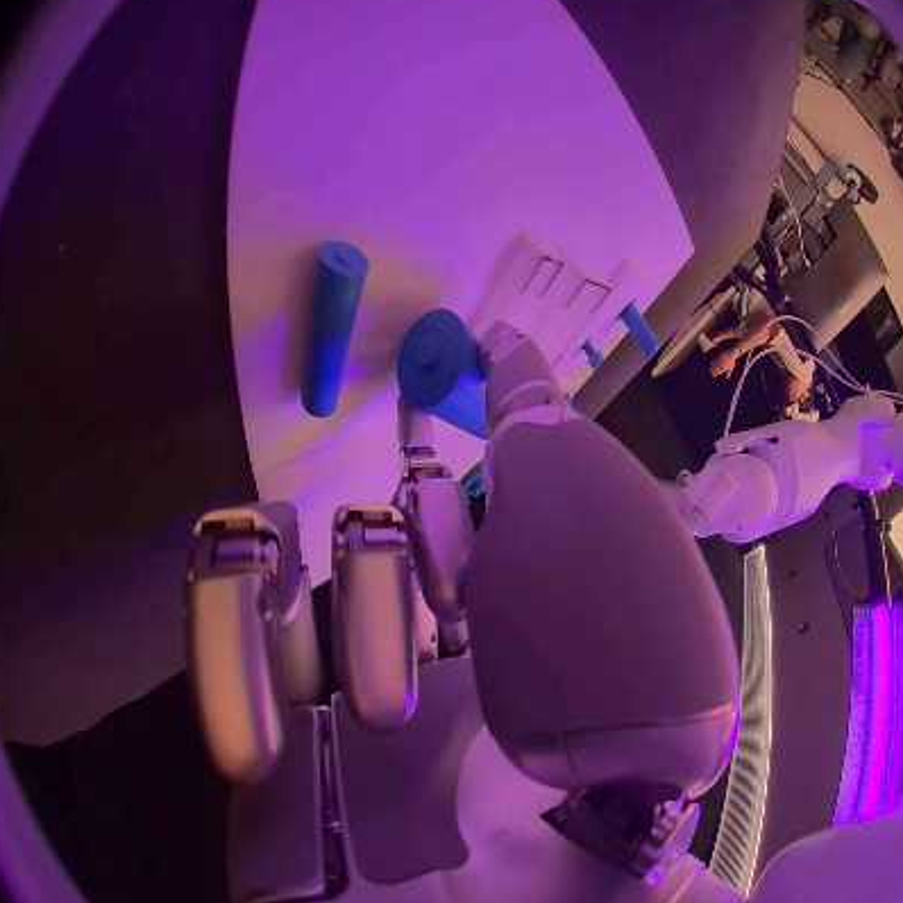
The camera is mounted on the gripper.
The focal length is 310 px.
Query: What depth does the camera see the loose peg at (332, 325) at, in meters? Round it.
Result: 0.08 meters
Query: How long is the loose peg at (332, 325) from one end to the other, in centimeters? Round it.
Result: 5 centimeters
